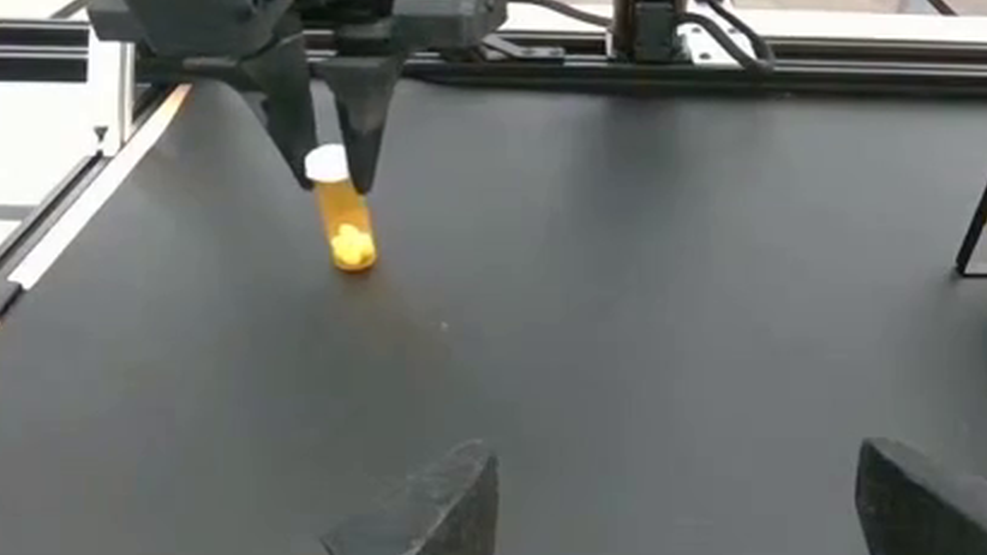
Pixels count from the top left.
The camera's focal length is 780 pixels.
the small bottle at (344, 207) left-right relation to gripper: Left.
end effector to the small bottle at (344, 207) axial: 11.7 in.
